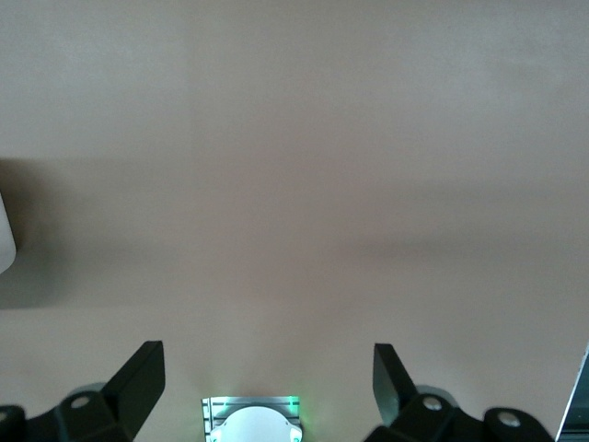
camera to pixel (x=88, y=270) distance pls
Measure in cm. Format: JSON
=> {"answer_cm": 61.0}
camera to pixel (x=442, y=376) distance pls
Measure in cm. Format: JSON
=> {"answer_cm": 71.1}
camera to pixel (x=439, y=148) distance pls
Measure in cm. Format: JSON
=> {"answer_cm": 56.5}
camera to pixel (x=363, y=424) distance pls
Measure in cm. Format: JSON
=> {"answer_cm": 74.4}
camera to pixel (x=417, y=384) distance pls
Measure in cm. Format: JSON
=> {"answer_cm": 71.5}
camera to pixel (x=271, y=65) distance pls
Measure in cm. Format: JSON
=> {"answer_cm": 51.6}
Does pixel (x=303, y=340) fall at a range of less than 30 cm from the camera? Format: JSON
=> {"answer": false}
Give the 3D distance separating pixel (x=439, y=148) and pixel (x=303, y=340). Measure in cm. Format: JSON
=> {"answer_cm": 41.6}
